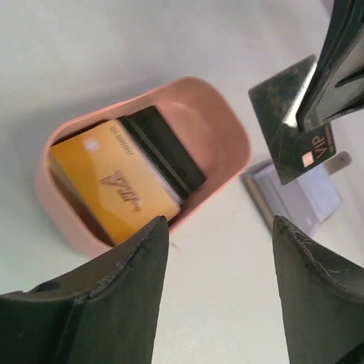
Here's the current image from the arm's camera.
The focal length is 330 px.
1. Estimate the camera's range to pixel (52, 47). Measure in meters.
About 0.287 meters.
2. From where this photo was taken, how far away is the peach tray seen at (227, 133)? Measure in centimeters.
About 31.7 centimeters.
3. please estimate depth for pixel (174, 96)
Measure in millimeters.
About 316 millimeters.
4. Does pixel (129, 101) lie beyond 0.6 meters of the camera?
No.
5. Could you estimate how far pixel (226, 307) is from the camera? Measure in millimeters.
About 287 millimeters.
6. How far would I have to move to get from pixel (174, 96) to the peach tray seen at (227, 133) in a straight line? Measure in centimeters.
About 6.2 centimeters.
